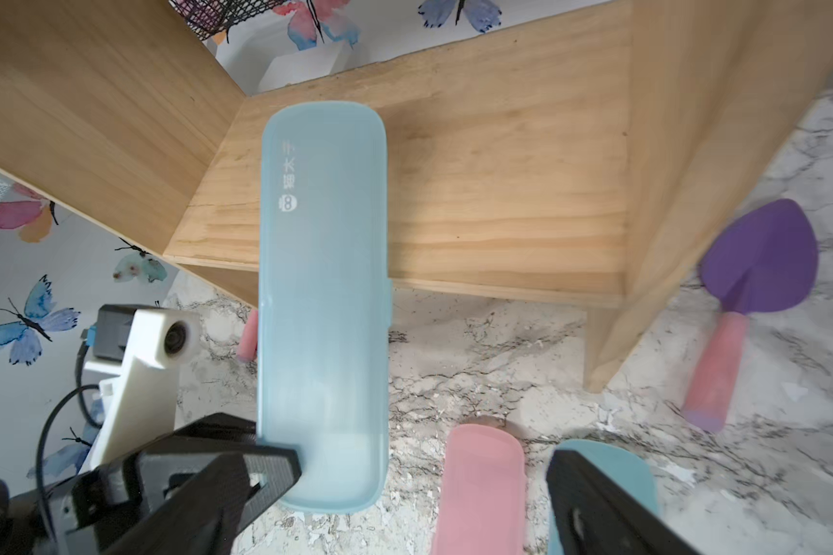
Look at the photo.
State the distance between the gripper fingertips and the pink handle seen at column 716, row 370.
12.4 inches.
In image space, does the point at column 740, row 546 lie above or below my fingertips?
Below.
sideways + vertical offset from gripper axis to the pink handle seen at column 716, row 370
Right: 10.4 inches, then down: 3.3 inches.
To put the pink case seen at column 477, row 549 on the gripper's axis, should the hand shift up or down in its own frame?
Down.
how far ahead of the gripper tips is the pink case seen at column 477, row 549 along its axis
4.2 inches.
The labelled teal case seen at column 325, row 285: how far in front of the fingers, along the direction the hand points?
4.1 inches.
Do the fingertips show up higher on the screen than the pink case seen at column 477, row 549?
Yes.
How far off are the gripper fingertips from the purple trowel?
15.8 inches.
